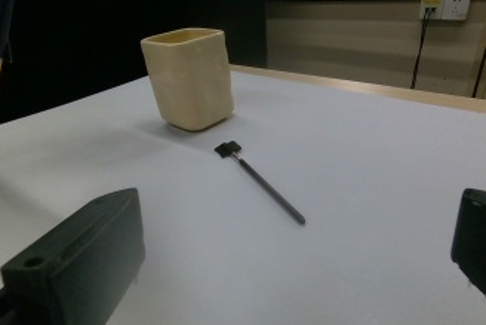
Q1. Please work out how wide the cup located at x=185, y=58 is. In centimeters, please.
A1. Around 10 cm across.

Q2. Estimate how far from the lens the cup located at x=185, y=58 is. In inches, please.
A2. The camera is 14 in from the cup located at x=185, y=58.

